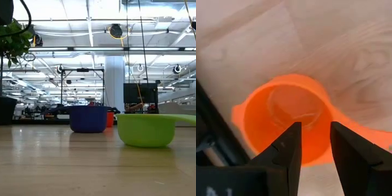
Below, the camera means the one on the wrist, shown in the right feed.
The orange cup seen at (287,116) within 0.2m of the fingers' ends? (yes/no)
Yes.
